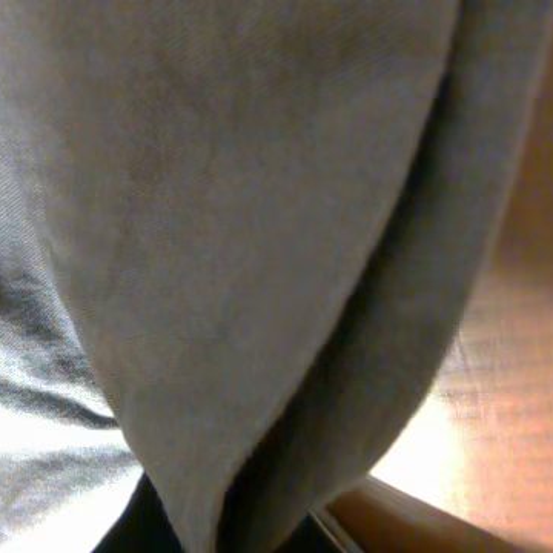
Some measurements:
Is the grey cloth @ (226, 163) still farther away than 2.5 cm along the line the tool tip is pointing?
No.
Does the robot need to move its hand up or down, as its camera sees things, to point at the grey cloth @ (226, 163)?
Up.
